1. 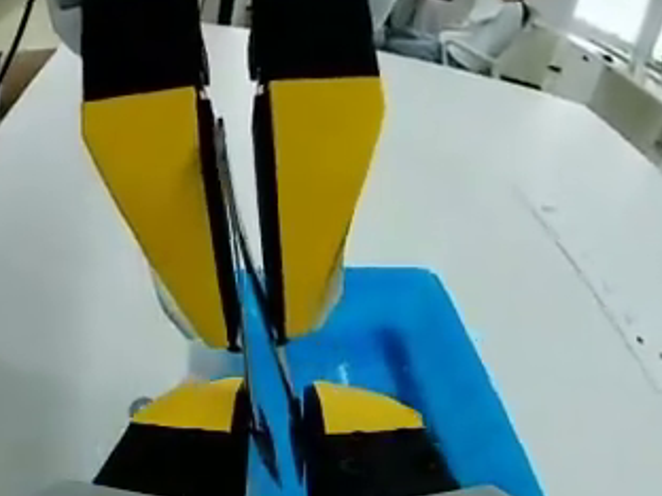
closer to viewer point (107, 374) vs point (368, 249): Point (107, 374).
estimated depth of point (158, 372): 22.8 cm.
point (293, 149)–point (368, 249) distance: 28.7 cm.
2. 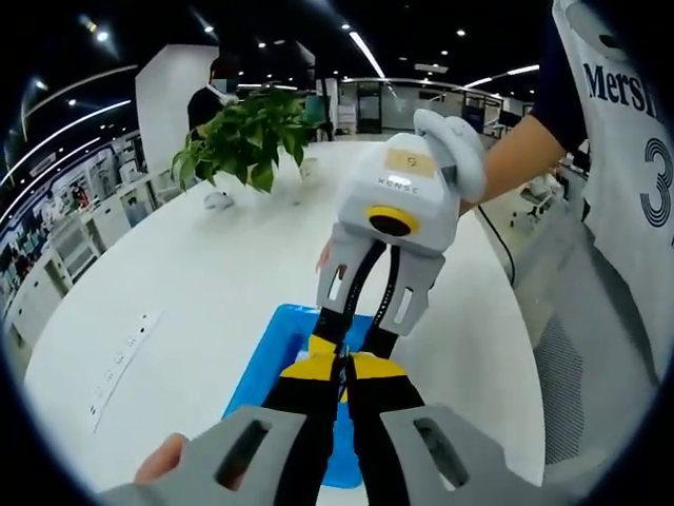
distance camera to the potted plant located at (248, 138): 39.8 cm.
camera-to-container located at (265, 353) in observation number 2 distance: 20.1 cm.
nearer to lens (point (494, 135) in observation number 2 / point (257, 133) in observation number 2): Point (257, 133) in observation number 2.
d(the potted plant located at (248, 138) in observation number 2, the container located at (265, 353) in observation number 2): 41.7 cm.
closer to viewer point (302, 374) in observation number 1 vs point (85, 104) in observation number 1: Point (85, 104) in observation number 1.
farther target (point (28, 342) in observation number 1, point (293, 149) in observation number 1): Point (28, 342) in observation number 1.
